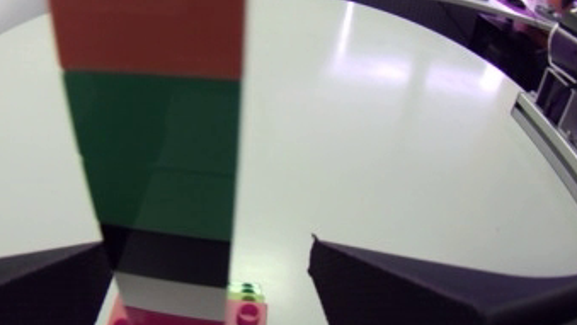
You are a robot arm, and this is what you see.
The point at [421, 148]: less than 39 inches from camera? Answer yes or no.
yes

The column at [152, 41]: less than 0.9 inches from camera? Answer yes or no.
no

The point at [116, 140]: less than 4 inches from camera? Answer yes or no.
yes

